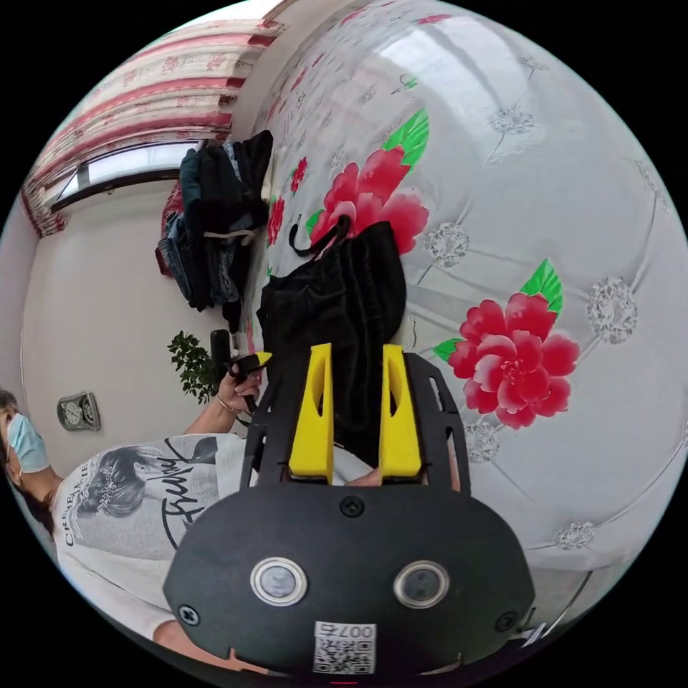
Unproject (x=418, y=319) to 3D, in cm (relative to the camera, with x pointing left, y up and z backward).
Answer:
(-5.3, 2.3, -13.9)

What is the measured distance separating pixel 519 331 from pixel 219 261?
85.9cm

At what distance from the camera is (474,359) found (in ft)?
0.354

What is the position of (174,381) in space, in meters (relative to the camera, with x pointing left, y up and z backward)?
(1.187, -0.214, -1.085)

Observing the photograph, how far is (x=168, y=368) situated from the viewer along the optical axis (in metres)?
1.069

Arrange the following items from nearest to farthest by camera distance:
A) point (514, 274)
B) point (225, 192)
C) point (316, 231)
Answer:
point (514, 274) < point (316, 231) < point (225, 192)

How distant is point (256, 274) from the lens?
0.597 meters

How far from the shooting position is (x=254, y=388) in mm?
402

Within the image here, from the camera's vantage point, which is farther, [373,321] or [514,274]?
[373,321]

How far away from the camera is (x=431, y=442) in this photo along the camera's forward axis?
6.5 cm

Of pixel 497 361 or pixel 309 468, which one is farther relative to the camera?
pixel 497 361

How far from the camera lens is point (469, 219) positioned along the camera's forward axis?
0.308 ft

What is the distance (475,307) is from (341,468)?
0.828ft

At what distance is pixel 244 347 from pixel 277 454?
104.7cm

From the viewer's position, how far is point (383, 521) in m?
0.040

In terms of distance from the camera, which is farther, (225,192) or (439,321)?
(225,192)

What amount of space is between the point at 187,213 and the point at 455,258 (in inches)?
25.11

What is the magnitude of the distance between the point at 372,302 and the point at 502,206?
115 millimetres

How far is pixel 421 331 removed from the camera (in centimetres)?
13.8

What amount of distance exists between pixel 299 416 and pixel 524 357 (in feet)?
0.383

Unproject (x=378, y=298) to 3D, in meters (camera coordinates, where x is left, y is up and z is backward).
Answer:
(-0.027, 0.042, -0.157)

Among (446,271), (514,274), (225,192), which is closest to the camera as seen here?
(514,274)

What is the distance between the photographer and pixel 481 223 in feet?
0.292
